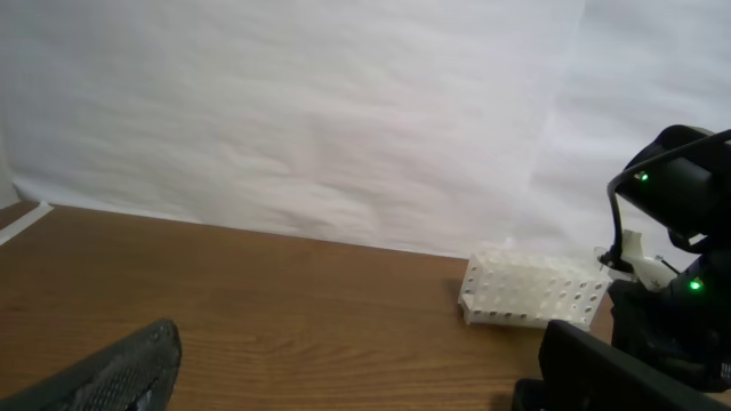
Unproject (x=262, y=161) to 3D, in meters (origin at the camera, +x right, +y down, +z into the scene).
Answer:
(-0.162, -0.075, 0.617)

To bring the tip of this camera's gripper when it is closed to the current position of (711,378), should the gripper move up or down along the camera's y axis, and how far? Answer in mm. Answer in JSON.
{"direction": "down", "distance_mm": 82}

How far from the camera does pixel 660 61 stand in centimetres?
54.6

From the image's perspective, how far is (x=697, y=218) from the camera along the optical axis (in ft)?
0.820

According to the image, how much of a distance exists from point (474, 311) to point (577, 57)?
0.404m

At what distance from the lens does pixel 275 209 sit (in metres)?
0.654

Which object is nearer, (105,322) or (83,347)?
(83,347)

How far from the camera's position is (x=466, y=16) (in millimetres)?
528

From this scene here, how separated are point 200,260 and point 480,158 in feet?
1.547

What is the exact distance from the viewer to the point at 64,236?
559 mm

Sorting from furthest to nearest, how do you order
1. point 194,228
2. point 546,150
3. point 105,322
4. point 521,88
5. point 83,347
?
point 194,228, point 546,150, point 521,88, point 105,322, point 83,347

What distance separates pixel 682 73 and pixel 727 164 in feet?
1.420

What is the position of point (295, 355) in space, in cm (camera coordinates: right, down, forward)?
(-7.1, 16.6, 41.0)

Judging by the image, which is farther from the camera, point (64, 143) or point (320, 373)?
point (64, 143)

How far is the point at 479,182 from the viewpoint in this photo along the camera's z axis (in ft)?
2.056

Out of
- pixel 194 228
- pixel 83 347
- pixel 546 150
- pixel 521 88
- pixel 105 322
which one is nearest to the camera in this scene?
pixel 83 347

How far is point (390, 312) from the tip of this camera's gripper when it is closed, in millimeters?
425

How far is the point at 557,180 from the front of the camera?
0.625 metres

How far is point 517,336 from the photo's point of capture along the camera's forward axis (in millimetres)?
496

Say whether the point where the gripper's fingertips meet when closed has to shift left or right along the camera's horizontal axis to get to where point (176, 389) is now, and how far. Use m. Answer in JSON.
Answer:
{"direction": "left", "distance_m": 0.174}

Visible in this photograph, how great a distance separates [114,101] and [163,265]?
28.0 centimetres

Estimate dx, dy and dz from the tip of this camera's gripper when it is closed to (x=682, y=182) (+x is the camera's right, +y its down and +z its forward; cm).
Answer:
(22.5, -5.3, 15.8)

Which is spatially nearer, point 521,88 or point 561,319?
point 561,319

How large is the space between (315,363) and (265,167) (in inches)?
13.40

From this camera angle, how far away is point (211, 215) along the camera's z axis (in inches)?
25.99

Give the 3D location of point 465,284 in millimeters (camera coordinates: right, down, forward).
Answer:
(150, 110, 519)

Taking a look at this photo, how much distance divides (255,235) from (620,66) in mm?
640
